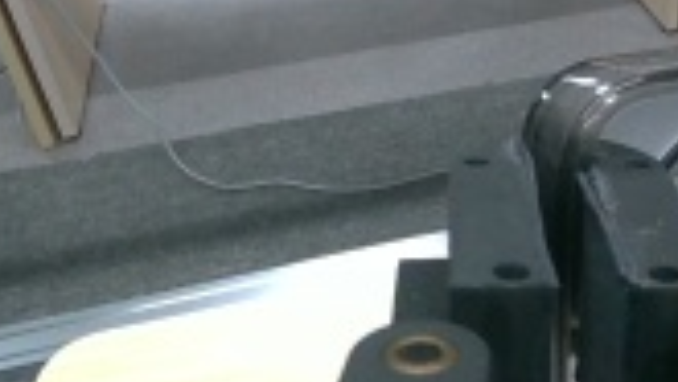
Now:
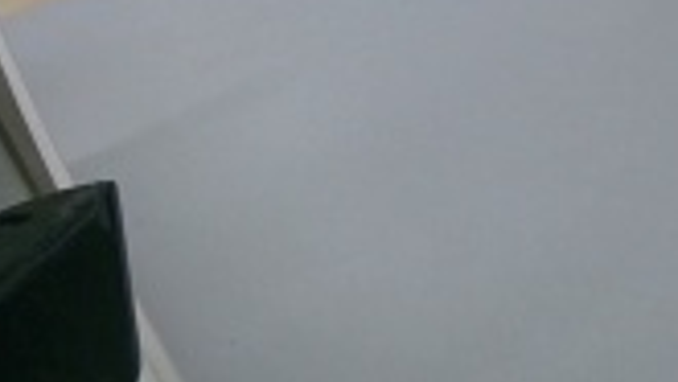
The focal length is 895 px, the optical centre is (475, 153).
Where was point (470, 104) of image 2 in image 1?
out of view
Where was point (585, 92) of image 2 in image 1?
out of view
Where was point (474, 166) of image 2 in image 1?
out of view
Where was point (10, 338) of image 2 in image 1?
on the gripper
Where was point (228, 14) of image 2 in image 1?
out of view
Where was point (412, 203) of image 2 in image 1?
out of view
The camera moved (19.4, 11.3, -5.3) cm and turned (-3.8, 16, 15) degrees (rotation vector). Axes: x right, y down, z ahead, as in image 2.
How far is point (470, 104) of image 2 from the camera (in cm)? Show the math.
Same point in image 1: out of view, so can't triangulate
Depth by eye ≈ 32.7 cm
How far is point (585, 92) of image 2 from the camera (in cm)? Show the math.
Same point in image 1: out of view, so can't triangulate
Depth by eye ≈ 32.8 cm
